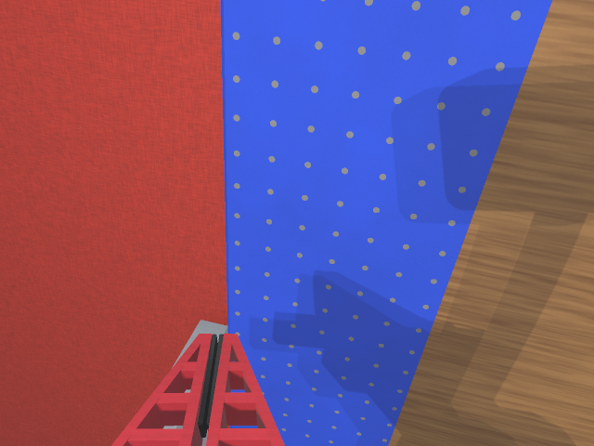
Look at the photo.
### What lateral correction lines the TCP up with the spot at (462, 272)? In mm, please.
97 to the right

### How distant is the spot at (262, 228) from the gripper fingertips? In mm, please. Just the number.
83

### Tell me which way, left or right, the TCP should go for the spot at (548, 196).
right

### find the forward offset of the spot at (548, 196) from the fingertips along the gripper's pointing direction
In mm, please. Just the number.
55

